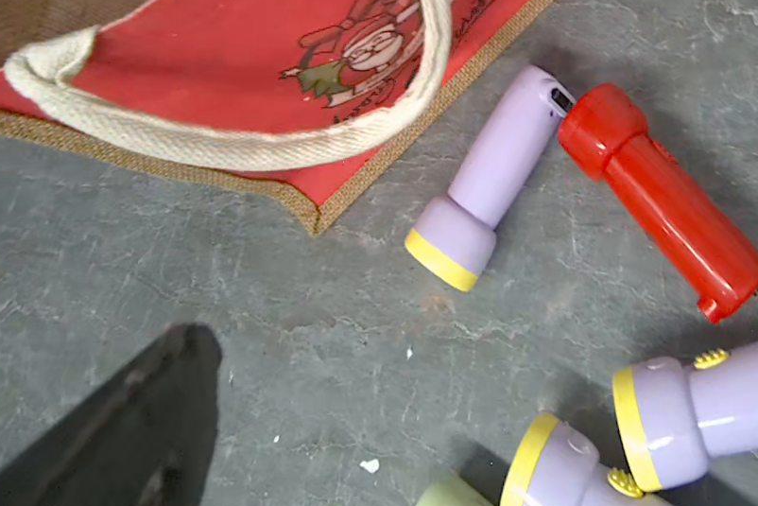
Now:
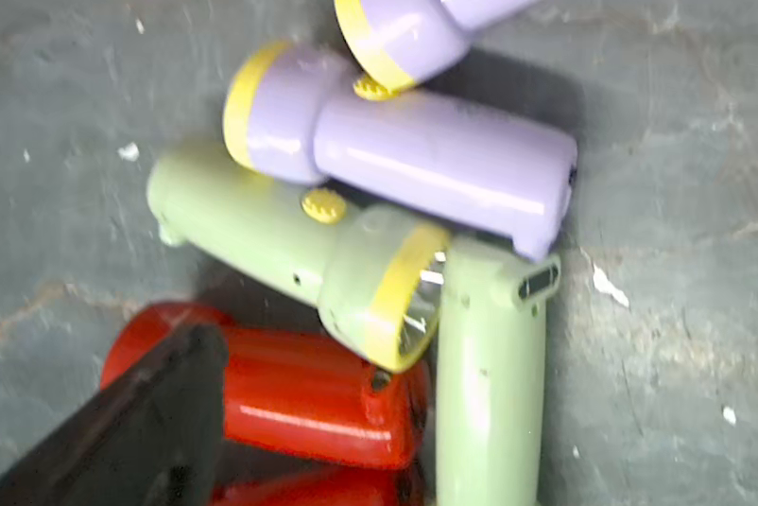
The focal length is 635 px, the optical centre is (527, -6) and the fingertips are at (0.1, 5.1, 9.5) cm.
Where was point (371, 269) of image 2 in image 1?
out of view
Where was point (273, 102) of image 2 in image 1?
[550, 476]
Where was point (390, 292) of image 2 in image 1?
out of view
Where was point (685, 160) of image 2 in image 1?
out of view
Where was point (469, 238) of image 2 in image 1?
out of view
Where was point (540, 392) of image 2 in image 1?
out of view
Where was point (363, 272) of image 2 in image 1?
out of view
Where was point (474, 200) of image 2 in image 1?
out of view
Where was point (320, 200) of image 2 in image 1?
out of view
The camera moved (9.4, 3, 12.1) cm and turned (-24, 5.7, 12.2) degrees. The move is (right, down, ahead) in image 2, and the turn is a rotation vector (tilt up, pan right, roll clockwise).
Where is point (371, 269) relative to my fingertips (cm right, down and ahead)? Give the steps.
In image 1: out of view, so can't triangulate
Estimated depth ≈ 21.1 cm
Right of the camera ≈ -5.2 cm
Down from the camera ≈ 8.5 cm
From the fingertips = (right, down, depth) - fingertips = (-5.2, 8.5, 21.1) - (0.1, 5.1, 9.5) = (-5.3, 3.4, 11.6) cm
Between the fingers? no
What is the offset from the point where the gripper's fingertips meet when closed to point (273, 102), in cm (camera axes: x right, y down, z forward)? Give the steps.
In image 1: (550, 476)
Lens distortion: small
Without the rotation = (550, 476) rotated by (24, -5.7, -12.2) degrees = (546, 137)
Disparity in x = 546 - 273 = 273 px
Pixels from centre = 546 - 527 = 19 px
Depth = (focal length · move right - pixels from centre · move ahead) / disparity = (635 · 9.4 - 19 · 12.1) / 273 = (5969 - 229.9) / 273 = 5739.1 / 273 = 21.0 cm
Right of the camera ≈ -8.4 cm
Down from the camera ≈ 3.3 cm
From the fingertips = (right, down, depth) - fingertips = (-8.4, 3.3, 21.0) - (0.1, 5.1, 9.5) = (-8.5, -1.8, 11.5) cm
Between the fingers? no
